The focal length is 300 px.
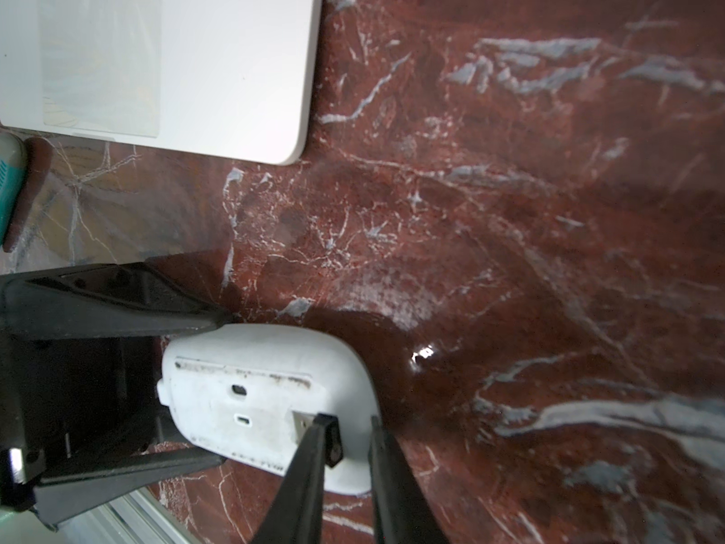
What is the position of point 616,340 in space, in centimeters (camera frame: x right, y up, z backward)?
(6.8, -1.7, -8.5)

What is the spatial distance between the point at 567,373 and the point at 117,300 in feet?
0.57

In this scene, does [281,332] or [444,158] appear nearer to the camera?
[444,158]

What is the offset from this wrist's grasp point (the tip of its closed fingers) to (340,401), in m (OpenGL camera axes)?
(-0.003, 0.011, -0.002)

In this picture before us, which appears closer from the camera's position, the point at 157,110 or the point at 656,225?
the point at 656,225

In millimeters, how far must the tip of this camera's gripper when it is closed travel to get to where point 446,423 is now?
36

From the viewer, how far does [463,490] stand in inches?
4.36

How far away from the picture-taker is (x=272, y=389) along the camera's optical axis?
0.357 ft

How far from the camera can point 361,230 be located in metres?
0.11

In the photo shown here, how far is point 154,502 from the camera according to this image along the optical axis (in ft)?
0.71

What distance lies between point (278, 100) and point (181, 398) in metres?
0.12

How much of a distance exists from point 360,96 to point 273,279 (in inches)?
3.09

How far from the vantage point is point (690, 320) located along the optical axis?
0.08 metres

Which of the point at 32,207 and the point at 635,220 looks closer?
the point at 635,220

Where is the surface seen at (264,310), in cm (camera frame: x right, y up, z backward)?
(-4.6, -1.7, -14.2)

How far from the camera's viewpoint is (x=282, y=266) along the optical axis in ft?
0.44

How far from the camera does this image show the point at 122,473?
13.2 cm

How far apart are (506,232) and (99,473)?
189 mm

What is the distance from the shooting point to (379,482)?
0.242ft

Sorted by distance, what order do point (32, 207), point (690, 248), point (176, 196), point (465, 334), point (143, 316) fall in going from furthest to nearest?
point (32, 207)
point (176, 196)
point (143, 316)
point (465, 334)
point (690, 248)

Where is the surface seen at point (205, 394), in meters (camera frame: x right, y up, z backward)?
(-0.066, -0.048, -0.125)

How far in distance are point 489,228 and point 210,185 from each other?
12.7 cm

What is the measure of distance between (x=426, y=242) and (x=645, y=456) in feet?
0.26

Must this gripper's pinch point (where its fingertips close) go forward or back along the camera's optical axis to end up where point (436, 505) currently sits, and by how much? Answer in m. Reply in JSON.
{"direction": "forward", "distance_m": 0.020}

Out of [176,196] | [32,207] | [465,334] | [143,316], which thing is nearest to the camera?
[465,334]

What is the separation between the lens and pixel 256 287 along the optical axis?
0.14 m

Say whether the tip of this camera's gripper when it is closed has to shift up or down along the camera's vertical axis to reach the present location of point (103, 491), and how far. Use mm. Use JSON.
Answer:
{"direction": "down", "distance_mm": 42}
